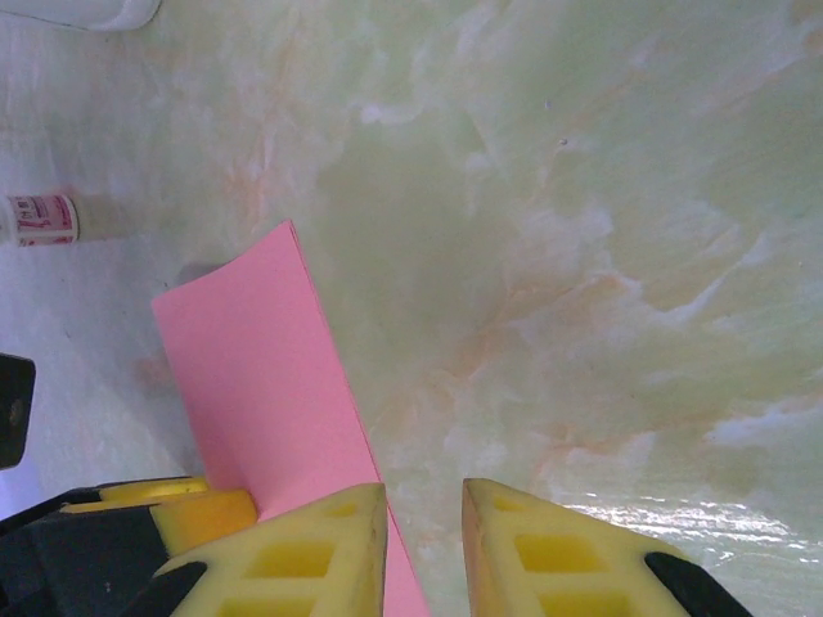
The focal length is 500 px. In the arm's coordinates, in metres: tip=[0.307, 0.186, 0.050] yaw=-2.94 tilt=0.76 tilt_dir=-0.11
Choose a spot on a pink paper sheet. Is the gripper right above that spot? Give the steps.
Pink paper sheet: pixel (247, 337)
Spot straight below the gripper: (528, 433)
Offset right in the picture ≈ -0.117 m
Offset up in the picture ≈ 0.006 m
Picture right, in the arm's axes = (cos(yaw), sin(yaw)) = (cos(-2.94), sin(-2.94)) = (-0.980, -0.200)
Picture up, in the arm's axes = (-sin(yaw), cos(yaw)) = (0.200, -0.980)
Move = offset right × picture right + offset up × picture up = -0.117 × (-0.980, -0.200) + 0.006 × (0.200, -0.980) = (0.116, 0.018) m
New position = tip + move = (0.307, 0.186) + (0.116, 0.018) = (0.423, 0.204) m
Length of the move = √(0.116² + 0.018²) = 0.117 m
Lined up (within 0.02 m)? 0.117 ≥ 0.02, so no
